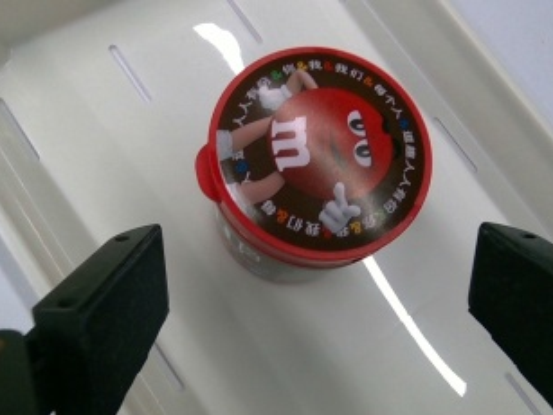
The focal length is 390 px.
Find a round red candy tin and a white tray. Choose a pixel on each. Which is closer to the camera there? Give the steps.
Round red candy tin: at (314, 165), depth ≈ 10.9 cm
White tray: at (63, 91), depth ≈ 18.1 cm
Compare the depths: 10.9 < 18.1
Closer: round red candy tin
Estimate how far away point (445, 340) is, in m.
0.186
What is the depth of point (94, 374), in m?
0.063
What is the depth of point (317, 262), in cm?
10.6
